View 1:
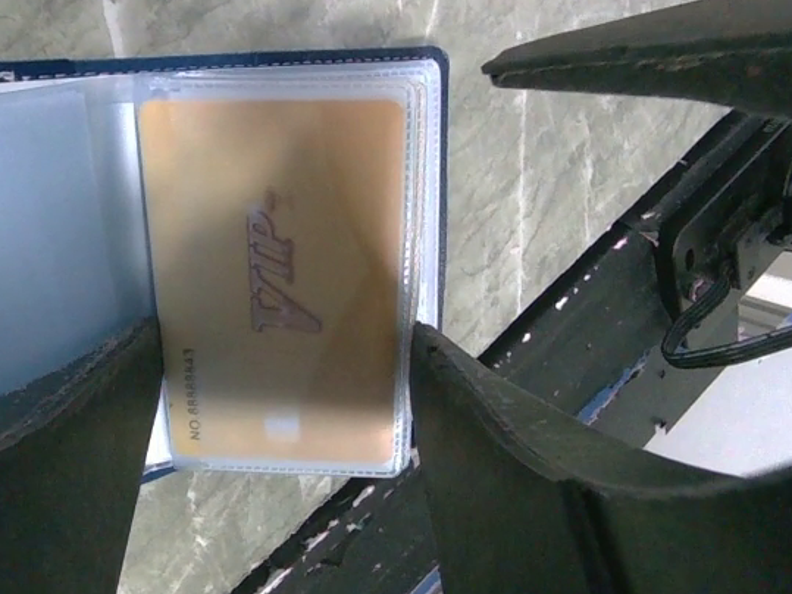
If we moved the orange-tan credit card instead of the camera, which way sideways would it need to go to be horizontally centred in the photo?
right
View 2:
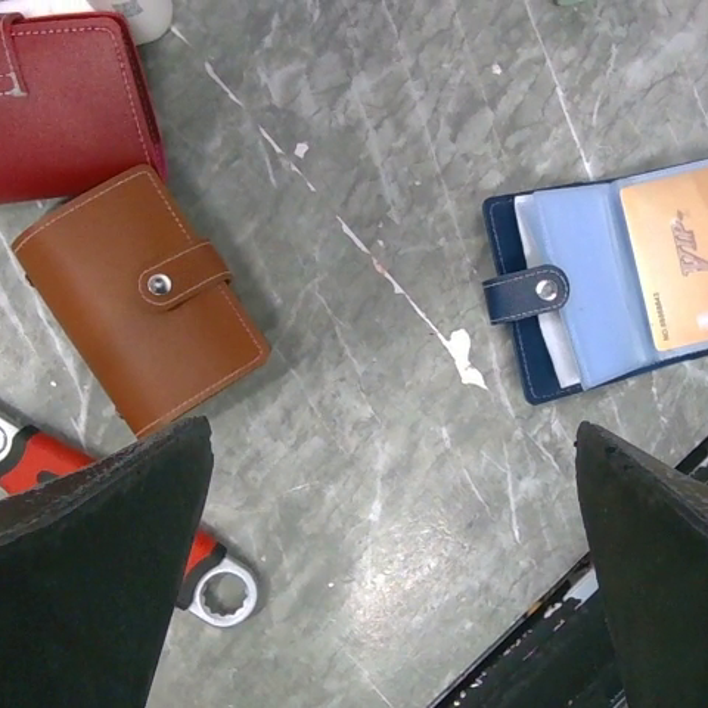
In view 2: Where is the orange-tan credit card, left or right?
right
